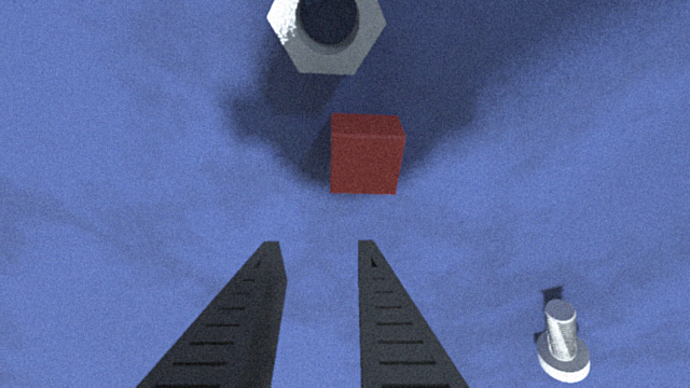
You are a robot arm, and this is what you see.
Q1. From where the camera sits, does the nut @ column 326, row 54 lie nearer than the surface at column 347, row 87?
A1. yes

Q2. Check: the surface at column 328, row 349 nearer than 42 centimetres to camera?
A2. yes

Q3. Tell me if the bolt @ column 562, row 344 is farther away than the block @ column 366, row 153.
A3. yes

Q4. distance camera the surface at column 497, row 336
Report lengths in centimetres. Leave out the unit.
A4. 23.9

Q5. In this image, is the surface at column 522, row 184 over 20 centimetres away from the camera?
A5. no

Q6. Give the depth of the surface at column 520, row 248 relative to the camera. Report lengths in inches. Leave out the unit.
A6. 7.3

